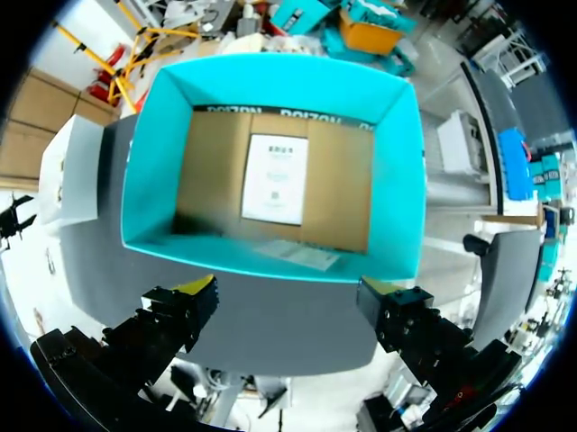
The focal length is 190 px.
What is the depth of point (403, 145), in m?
0.240
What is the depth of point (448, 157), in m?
0.379
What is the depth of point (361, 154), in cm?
34.1
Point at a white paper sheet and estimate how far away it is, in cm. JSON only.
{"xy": [275, 178], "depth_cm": 34.3}
